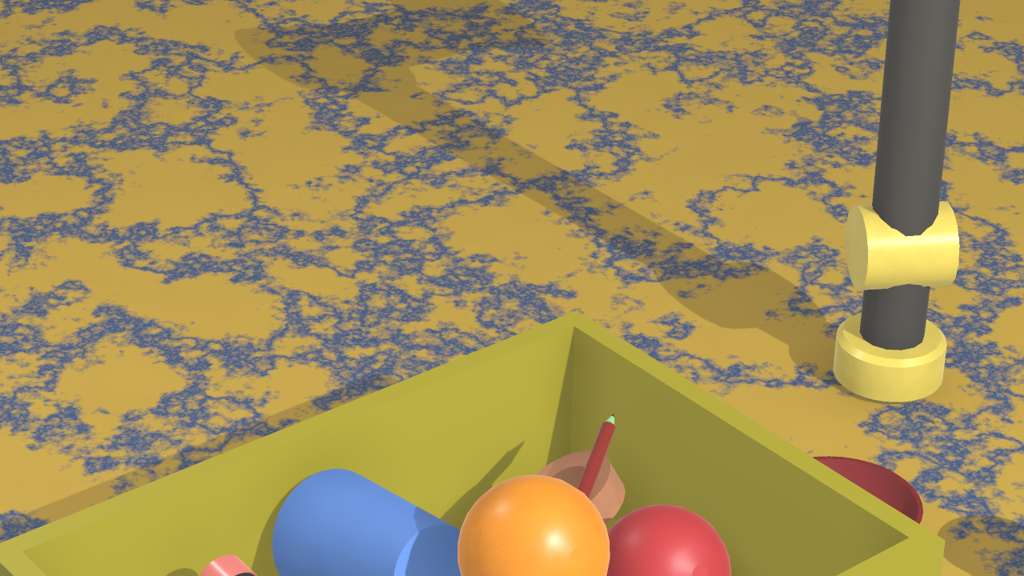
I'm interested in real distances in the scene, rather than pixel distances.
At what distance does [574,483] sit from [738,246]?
44.3cm

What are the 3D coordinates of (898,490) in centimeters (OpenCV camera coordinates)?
(23.9, 12.5, 148.0)

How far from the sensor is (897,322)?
157.7 centimetres

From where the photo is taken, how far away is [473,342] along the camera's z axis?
165.7 centimetres

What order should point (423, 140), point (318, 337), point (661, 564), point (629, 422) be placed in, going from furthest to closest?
point (423, 140) → point (318, 337) → point (629, 422) → point (661, 564)

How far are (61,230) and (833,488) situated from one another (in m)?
0.725

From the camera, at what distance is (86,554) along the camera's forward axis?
4.156 feet

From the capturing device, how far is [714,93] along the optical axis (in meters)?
2.012

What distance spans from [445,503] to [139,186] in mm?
528

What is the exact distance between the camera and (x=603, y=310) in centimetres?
169.7

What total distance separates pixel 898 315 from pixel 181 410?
476mm

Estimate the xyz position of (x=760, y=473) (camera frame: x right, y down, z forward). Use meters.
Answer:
(0.139, 0.104, 1.343)

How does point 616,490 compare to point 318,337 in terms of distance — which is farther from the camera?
point 318,337

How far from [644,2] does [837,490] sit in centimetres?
95.6

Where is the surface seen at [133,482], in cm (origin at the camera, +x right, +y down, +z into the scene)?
(-23.8, 12.2, 150.3)

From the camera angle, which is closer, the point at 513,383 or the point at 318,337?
the point at 513,383

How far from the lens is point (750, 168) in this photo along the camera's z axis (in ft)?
6.207

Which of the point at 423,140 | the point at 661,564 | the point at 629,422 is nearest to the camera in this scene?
the point at 661,564

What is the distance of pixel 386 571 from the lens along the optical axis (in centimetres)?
126.4

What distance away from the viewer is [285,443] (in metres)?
1.328

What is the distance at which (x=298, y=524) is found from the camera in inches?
52.07

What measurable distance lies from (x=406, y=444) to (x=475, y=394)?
0.175 feet

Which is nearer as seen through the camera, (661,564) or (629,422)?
(661,564)
